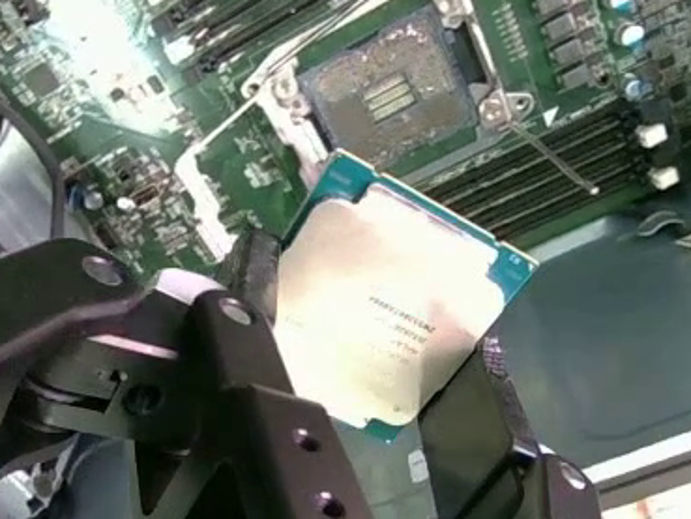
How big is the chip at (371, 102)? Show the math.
Physical span ≈ 5.9 cm
Edges: (320, 126), (456, 63)
Apparent span = √((456 - 320)² + (126 - 63)²) = 150 px
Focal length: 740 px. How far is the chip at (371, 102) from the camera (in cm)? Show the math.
Depth = focal length · physical span / apparent span = 740 · 5.9 / 150 = 29.1 cm
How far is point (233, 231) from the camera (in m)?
0.336
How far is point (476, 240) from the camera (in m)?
0.141
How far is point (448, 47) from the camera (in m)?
0.287
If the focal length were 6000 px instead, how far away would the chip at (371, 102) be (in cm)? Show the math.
Depth = focal length · physical span / apparent span = 6000 · 5.9 / 150 = 236.0 cm
